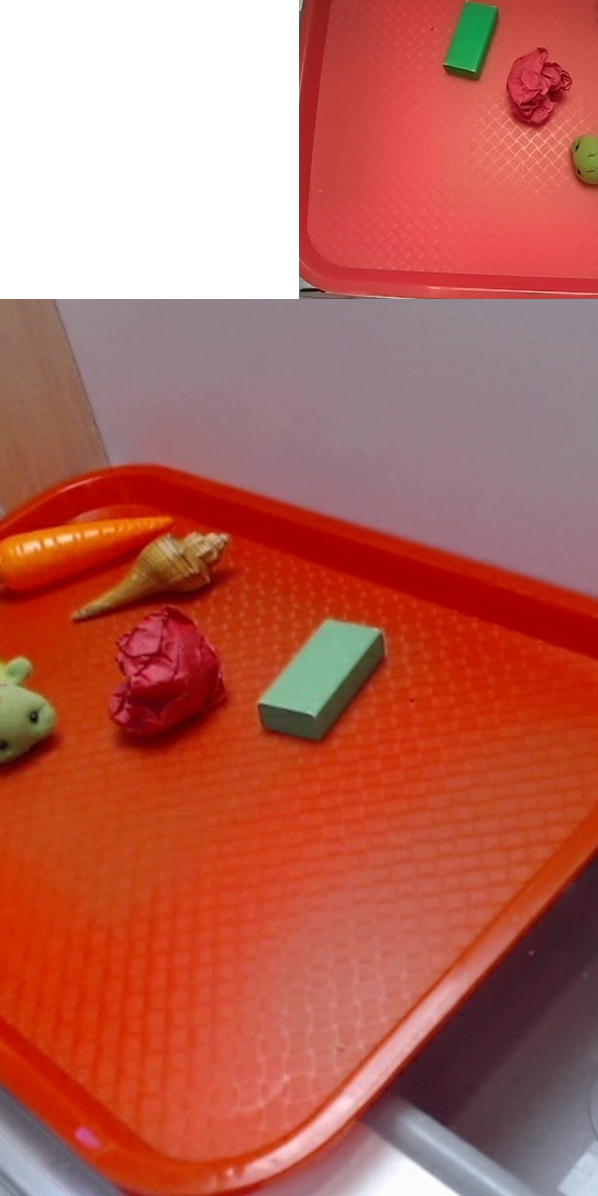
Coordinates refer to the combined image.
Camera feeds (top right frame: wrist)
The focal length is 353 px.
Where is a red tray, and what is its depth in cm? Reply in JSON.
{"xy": [393, 233], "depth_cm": 28.2}
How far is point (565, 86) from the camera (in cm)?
26.5
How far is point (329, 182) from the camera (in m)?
0.29
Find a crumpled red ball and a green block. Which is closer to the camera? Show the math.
Crumpled red ball: pixel (537, 86), depth ≈ 25.1 cm
Green block: pixel (472, 37), depth ≈ 27.9 cm
Depths: 25.1 < 27.9
Closer to the camera: crumpled red ball
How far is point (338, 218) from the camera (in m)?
0.28
